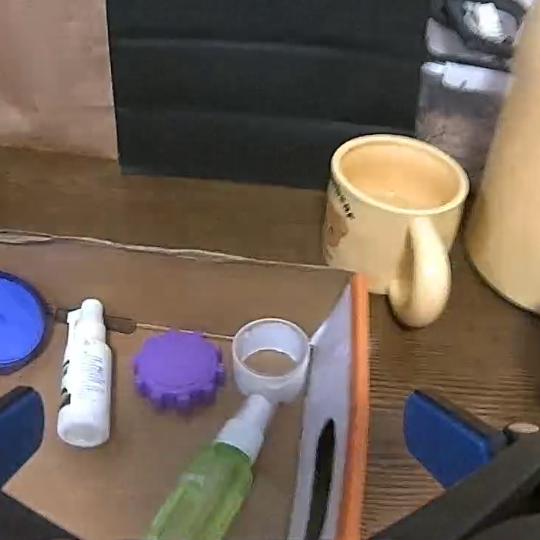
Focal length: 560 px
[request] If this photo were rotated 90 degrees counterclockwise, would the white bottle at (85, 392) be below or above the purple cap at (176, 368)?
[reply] below
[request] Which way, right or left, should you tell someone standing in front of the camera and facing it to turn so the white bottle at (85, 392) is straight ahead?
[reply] right
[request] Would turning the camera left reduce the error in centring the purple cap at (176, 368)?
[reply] yes
